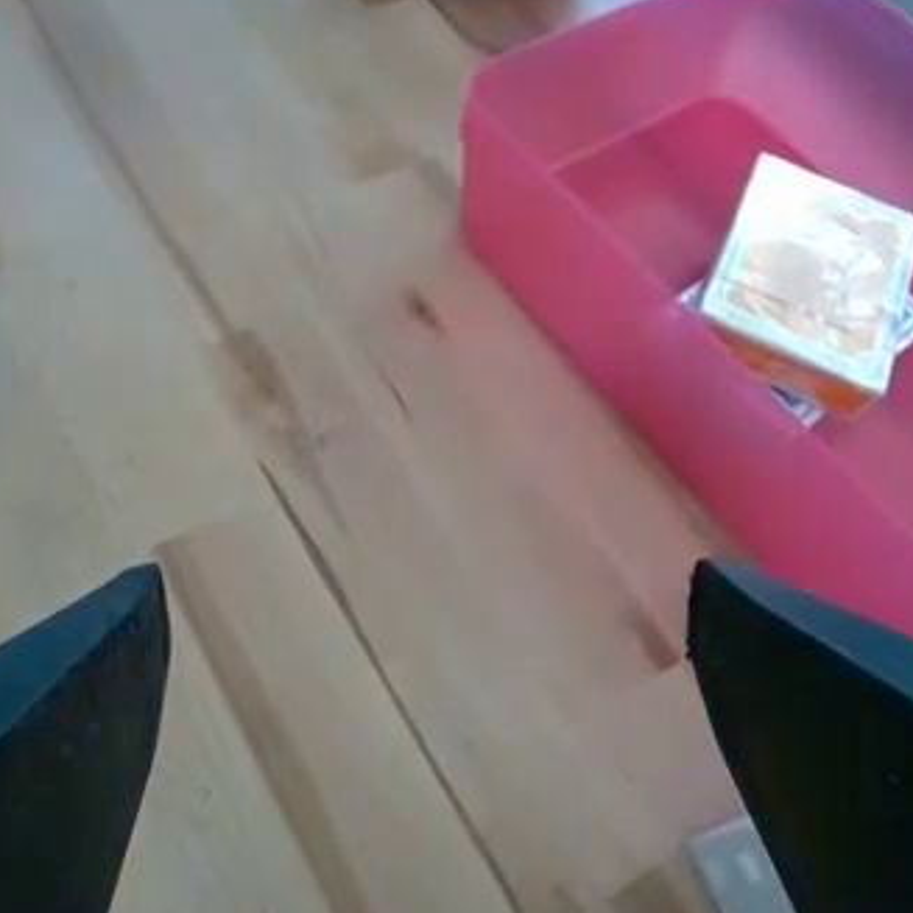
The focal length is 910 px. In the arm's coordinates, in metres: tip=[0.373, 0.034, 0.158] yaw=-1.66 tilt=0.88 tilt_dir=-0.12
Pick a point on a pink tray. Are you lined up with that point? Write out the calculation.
Pink tray: pixel (816, 495)
Spot straight below the gripper: (383, 827)
Gap right in the image ~ 0.124 m
Gap up in the image ~ 0.085 m
Image right, in the arm's axes = (cos(yaw), sin(yaw)) = (cos(-1.66), sin(-1.66)) = (-0.089, -0.996)
Image up, in the arm's axes = (-sin(yaw), cos(yaw)) = (0.996, -0.089)
Move = gap right * image right + gap up * image up = 0.124 * (-0.089, -0.996) + 0.085 * (0.996, -0.089) = (0.074, -0.131) m
Target = tip + move = (0.373, 0.034) + (0.074, -0.131) = (0.447, -0.097) m
Distance to move = sqrt(0.074**2 + (-0.131)**2) = 0.150 m
Lined up (within 0.02 m)? 0.150 >= 0.02, so no
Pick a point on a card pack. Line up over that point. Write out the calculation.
Card pack: pixel (822, 258)
Spot straight below the gripper: (383, 827)
Gap right in the image ~ 0.155 m
Gap up in the image ~ 0.186 m
Image right, in the arm's axes = (cos(yaw), sin(yaw)) = (cos(-1.66), sin(-1.66)) = (-0.089, -0.996)
Image up, in the arm's axes = (-sin(yaw), cos(yaw)) = (0.996, -0.089)
Move = gap right * image right + gap up * image up = 0.155 * (-0.089, -0.996) + 0.186 * (0.996, -0.089) = (0.171, -0.171) m
Target = tip + move = (0.373, 0.034) + (0.171, -0.171) = (0.544, -0.137) m
Distance to move = sqrt(0.171**2 + (-0.171)**2) = 0.242 m
Lined up before the move (within 0.02 m)? 0.242 >= 0.02, so no
